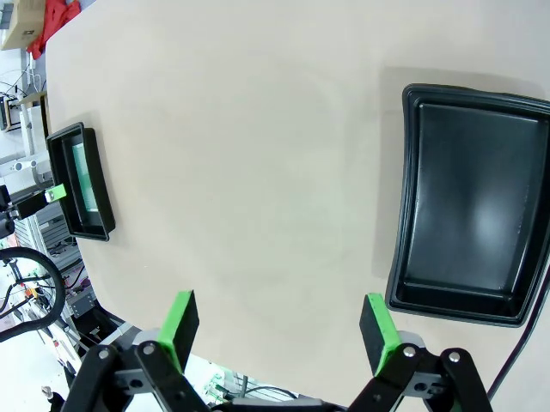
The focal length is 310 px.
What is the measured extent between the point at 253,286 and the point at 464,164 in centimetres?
26.5

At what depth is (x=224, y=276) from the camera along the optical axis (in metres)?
0.381

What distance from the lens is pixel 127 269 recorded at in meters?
0.492

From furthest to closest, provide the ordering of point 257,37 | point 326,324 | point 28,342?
point 28,342
point 326,324
point 257,37

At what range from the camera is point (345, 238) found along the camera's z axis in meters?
0.288

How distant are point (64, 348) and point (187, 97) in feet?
6.168

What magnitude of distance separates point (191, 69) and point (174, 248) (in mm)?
235

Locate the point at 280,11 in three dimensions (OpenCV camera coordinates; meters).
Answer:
(0.006, -0.183, 0.235)

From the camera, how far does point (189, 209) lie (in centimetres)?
36.7

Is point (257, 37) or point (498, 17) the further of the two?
point (257, 37)

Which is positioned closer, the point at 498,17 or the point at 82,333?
the point at 498,17

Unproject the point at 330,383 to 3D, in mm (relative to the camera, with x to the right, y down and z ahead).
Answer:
(76, 227, 369)

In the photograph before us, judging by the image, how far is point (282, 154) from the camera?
0.940 ft

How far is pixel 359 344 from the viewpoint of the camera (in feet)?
1.066

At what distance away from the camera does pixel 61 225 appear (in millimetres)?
1807

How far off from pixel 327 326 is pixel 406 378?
0.272 metres

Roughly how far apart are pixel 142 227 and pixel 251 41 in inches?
11.88

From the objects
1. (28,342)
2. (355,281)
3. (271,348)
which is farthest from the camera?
(28,342)

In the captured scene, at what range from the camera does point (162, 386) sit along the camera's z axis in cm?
7.5

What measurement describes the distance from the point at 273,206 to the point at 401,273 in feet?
0.462

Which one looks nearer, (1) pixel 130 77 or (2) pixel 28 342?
(1) pixel 130 77

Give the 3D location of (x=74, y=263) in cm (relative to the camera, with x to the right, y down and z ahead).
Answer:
(-106.0, 26.0, 138.1)

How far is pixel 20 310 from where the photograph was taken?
5.756 feet
